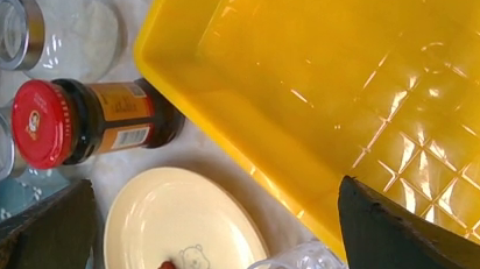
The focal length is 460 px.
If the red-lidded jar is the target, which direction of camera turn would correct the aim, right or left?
left
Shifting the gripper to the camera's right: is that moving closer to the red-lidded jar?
no
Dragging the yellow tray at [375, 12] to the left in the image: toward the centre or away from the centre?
toward the centre
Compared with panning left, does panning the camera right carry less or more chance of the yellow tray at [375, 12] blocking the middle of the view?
more
